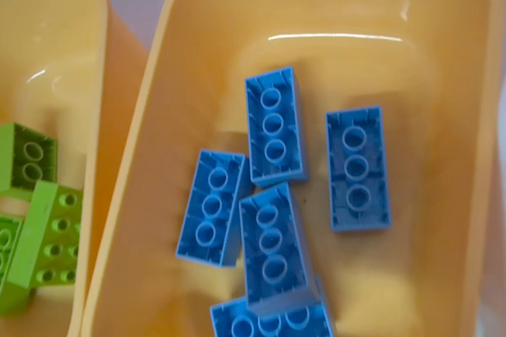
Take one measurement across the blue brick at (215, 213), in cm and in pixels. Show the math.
Real size ~ 6.4 cm
Opposite edges: (205, 263), (228, 153)
Apparent size = sqrt((228 - 205)**2 + (263 - 153)**2) = 112 px
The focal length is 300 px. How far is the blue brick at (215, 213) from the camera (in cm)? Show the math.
Distance from the camera = focal length * real size / apparent size = 300 * 6.4 / 112 = 17.1 cm
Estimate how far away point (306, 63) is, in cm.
20.4
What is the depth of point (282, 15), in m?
0.19
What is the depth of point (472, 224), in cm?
11.0
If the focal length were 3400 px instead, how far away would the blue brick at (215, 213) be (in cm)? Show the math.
Distance from the camera = focal length * real size / apparent size = 3400 * 6.4 / 112 = 194.3 cm
